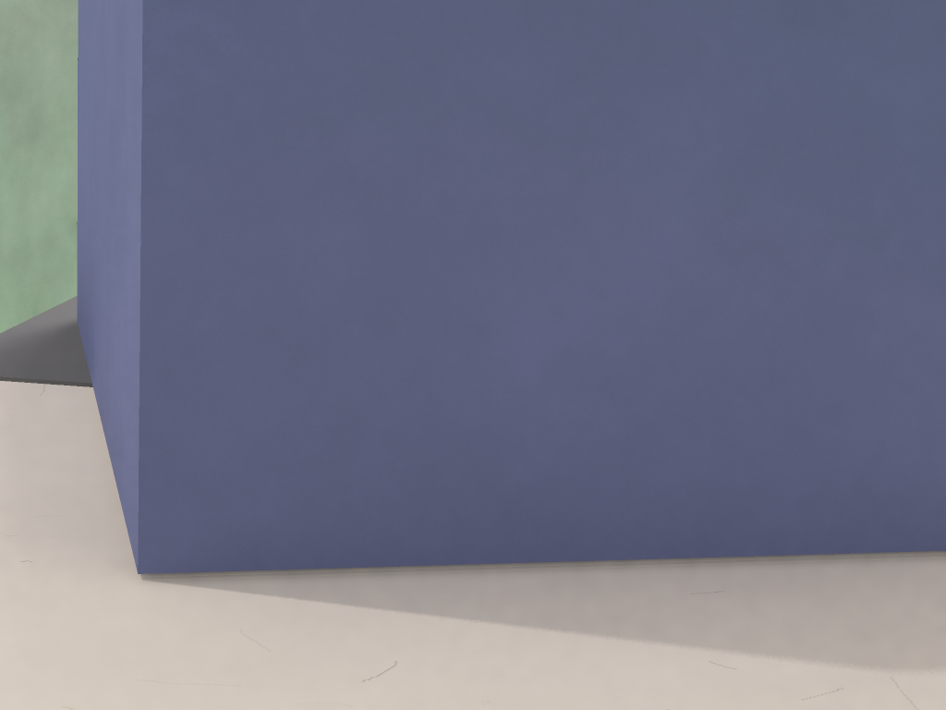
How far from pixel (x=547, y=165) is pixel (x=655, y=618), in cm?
12.7cm
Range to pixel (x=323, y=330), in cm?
58.0cm
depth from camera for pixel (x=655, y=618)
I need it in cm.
56.7cm
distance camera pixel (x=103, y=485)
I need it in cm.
67.7cm
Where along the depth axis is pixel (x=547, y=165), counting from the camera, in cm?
58.5cm
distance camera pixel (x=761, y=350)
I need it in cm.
61.0cm
